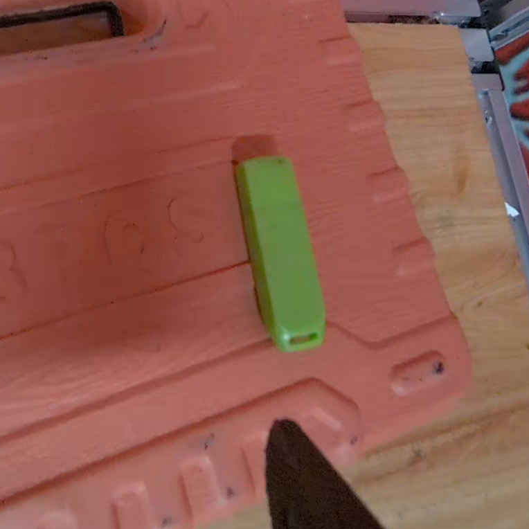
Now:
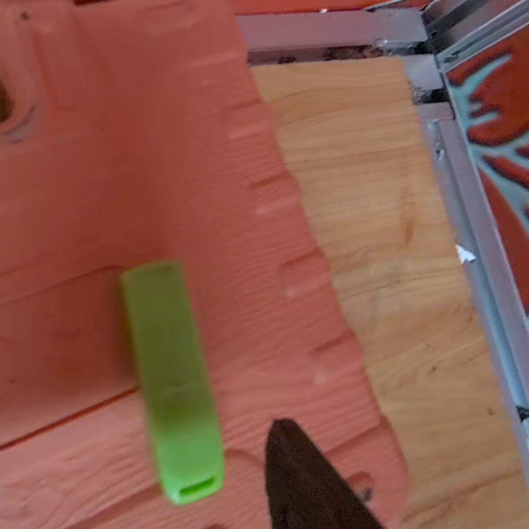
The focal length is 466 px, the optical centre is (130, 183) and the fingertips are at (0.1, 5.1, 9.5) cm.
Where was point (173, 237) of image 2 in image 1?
[280, 142]
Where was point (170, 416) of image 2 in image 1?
[284, 278]
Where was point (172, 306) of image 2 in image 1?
[285, 190]
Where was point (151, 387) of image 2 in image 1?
[268, 254]
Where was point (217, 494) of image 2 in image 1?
[318, 349]
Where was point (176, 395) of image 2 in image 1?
[289, 263]
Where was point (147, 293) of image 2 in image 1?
[264, 178]
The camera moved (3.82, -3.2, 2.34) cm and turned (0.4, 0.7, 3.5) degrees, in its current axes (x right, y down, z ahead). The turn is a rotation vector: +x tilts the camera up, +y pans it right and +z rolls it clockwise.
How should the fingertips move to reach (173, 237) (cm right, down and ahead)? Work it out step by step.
In image 1: (280, 142)
Lens distortion: small
With the camera's turn undone = (280, 142) rotated by (-0.4, -0.7, -3.5) degrees = (271, 137)
Parallax in y = 137 − 237 = -100 px
Pixels from centre = 137 − 183 = -46 px
Depth = (focal length × move down − pixels from centre × move ahead) / parallax = (466 × (-3.2) − (-46) × 2.34) / (-100) = (-1491.2 − (-107.64)) / (-100) = -1383.56 / (-100) = 13.8 cm
Right of the camera = (x − centre x) × depth / focal length = (173 − 130) × 13.8 / 466 = 1.3 cm
Down from the camera = (y − centre y) × depth / focal length = (237 − 183) × 13.8 / 466 = 1.6 cm
Offset = (right, down, depth) − fingertips = (1.3, 1.6, 13.8) − (0.1, 5.1, 9.5) = (1.2, -3.5, 4.3) cm
If I closed now, would that point be between the fingertips? no
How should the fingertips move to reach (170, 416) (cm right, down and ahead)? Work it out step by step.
In image 1: (284, 278)
Lens distortion: small
With the camera's turn undone = (284, 278) rotated by (-0.4, -0.7, -3.5) degrees = (284, 272)
Parallax in y = 272 − 416 = -144 px
Pixels from centre = 272 − 183 = 89 px
Depth = (focal length × move down − pixels from centre × move ahead) / parallax = (466 × (-3.2) − 89 × 2.34) / (-144) = (-1491.2 − 208.26) / (-144) = -1699.46 / (-144) = 11.8 cm
Right of the camera ≈ 1.0 cm
Down from the camera ≈ 5.5 cm
Offset = (right, down, depth) − fingertips = (1.0, 5.5, 11.8) − (0.1, 5.1, 9.5) = (0.9, 0.4, 2.3) cm
If I closed now, would that point be between the fingertips? no
